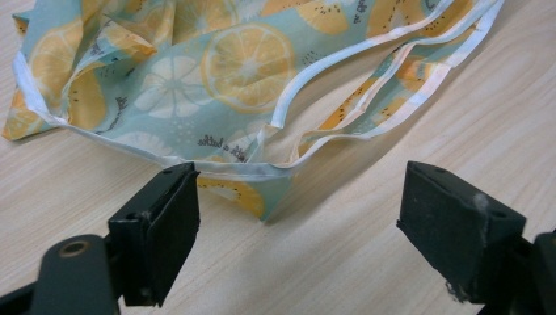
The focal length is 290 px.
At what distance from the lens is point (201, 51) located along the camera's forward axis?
6.28 inches

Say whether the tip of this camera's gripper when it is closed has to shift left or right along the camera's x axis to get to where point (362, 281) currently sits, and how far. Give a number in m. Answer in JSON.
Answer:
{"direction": "right", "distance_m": 0.027}

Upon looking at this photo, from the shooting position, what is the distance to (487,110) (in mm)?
154

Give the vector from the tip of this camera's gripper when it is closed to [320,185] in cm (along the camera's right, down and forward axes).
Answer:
(1.2, 0.7, 3.1)

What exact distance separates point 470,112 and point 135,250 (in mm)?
171

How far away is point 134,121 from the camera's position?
141 mm

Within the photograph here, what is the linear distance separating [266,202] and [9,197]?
0.501 ft

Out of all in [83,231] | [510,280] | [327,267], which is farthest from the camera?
[83,231]

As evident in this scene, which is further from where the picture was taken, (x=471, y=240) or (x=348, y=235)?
(x=348, y=235)

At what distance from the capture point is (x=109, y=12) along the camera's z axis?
18.8 centimetres

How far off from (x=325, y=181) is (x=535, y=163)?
0.333 feet

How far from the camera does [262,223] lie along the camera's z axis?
13.9 centimetres

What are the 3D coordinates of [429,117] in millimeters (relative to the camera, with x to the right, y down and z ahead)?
(83, -22, 156)

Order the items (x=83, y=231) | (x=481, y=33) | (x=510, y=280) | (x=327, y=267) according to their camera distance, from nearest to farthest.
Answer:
(x=510, y=280) < (x=327, y=267) < (x=83, y=231) < (x=481, y=33)

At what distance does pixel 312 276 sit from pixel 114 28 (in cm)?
17.3

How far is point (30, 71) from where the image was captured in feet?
0.46

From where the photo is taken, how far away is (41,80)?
0.14m

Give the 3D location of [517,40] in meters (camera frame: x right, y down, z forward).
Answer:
(0.149, -0.073, 0.176)

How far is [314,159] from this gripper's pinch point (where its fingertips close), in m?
0.04

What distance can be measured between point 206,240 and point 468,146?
0.14 metres

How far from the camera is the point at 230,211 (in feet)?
0.47

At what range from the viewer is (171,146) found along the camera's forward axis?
14.0 centimetres

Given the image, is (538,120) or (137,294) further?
(538,120)

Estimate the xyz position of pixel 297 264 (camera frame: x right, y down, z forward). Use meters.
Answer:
(0.008, 0.048, 0.128)

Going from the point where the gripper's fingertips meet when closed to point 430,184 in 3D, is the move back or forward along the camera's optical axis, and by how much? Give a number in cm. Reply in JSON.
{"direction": "back", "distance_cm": 3.5}

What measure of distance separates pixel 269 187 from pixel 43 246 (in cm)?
12.3

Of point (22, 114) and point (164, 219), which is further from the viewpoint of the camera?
point (22, 114)
